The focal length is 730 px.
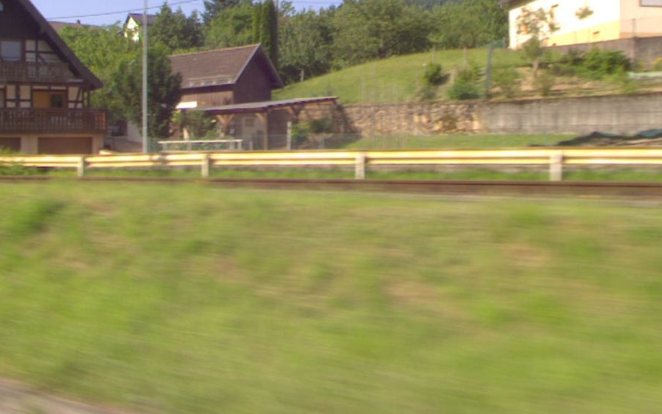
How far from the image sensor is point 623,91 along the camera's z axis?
34091mm

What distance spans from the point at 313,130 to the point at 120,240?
2708cm

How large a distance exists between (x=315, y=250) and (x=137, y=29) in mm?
66675

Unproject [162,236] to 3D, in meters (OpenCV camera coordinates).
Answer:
(-1.62, 0.27, 6.90)

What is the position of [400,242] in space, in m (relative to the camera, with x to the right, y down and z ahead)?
(0.57, 0.28, 6.19)

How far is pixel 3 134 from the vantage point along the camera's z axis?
112 ft

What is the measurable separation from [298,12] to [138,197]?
62.4 m

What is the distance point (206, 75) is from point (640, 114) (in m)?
20.7

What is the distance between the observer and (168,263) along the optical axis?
6431 mm

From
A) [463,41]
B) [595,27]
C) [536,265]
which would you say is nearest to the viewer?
[536,265]

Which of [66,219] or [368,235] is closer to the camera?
[368,235]

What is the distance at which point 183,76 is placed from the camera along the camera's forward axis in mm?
34432

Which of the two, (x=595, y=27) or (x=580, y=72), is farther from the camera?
(x=595, y=27)

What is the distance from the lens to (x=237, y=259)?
21.0 ft

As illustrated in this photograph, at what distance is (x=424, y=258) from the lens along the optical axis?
5.92m

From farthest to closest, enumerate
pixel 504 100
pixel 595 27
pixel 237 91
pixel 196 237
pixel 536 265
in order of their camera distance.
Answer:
pixel 595 27, pixel 237 91, pixel 504 100, pixel 196 237, pixel 536 265

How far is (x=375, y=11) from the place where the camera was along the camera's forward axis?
57.1m

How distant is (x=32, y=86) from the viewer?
37.9 meters

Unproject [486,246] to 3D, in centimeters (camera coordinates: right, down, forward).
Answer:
(119, 29, 581)

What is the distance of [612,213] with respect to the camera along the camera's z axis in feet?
19.9

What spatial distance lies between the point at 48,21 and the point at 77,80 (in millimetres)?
3332

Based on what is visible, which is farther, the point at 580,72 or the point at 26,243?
the point at 580,72

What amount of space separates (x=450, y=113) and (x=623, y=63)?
32.5 ft
